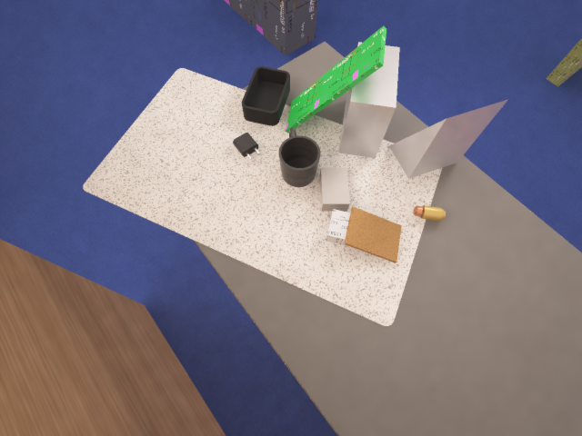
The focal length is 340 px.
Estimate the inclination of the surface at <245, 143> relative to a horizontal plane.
1°

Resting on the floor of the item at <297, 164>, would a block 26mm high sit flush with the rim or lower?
yes

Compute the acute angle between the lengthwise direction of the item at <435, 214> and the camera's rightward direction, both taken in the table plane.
10°

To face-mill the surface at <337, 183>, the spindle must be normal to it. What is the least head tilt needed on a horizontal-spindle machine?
90°

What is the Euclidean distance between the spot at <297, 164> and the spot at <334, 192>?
98mm

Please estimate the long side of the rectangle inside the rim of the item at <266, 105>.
105mm

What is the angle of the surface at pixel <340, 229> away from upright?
90°

